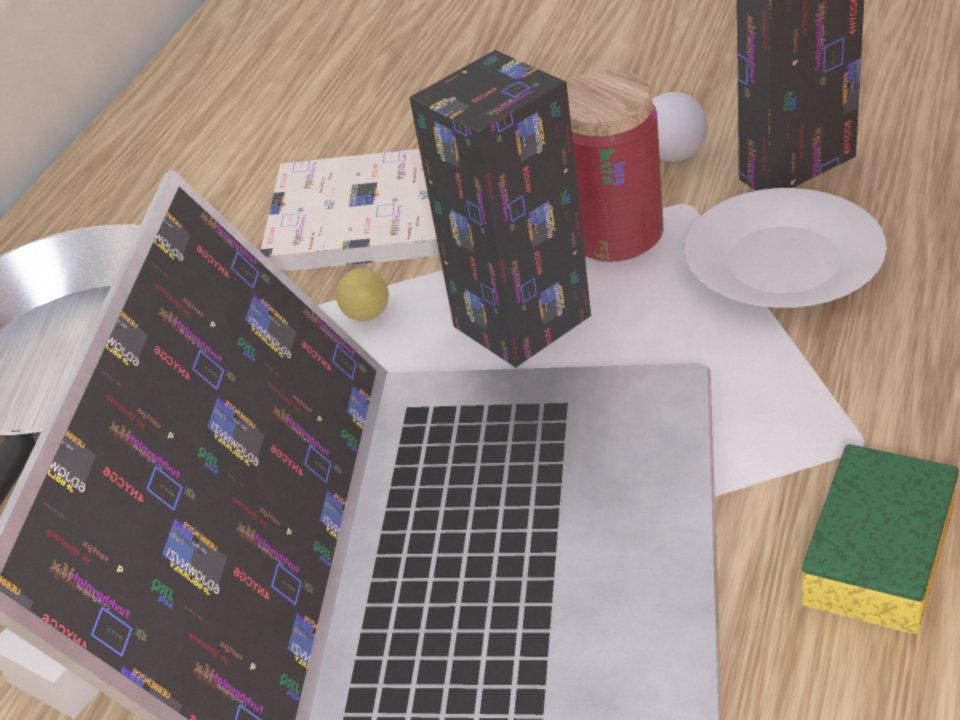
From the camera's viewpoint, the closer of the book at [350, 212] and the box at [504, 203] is the box.
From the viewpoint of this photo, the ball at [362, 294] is 39.8 inches away.
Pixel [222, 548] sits 30.0 inches from the camera.
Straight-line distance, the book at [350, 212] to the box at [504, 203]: 10.3 inches.
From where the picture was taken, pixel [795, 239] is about 40.8 inches away.
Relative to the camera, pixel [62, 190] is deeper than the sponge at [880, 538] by 18.4 inches.
